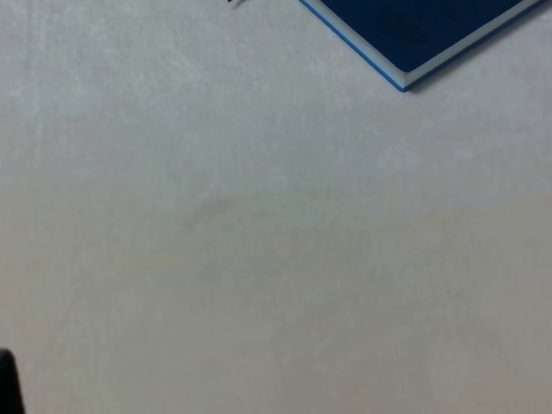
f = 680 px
depth check: the spot at pixel (482, 231) beyond the spot at pixel (99, 37)?
Answer:
Nope
Has the spot at pixel (491, 292) got more than 200 mm of space between it and the camera?
Answer:
Yep
I'd like the distance from the camera to the spot at pixel (496, 219).
Answer:
390 mm
Determine whether the spot at pixel (280, 173) is positioned at a distance of less than 700 mm from the camera.
Answer:
Yep
How much is the distance from the spot at pixel (131, 340) to the spot at pixel (491, 292)?
Answer:
190 mm
Measure the spot at pixel (482, 231) to the spot at pixel (69, 371), straight line.
Answer:
233 mm
Check whether the distance from the camera to the spot at pixel (131, 340) is below 500 mm.
Answer:
Yep
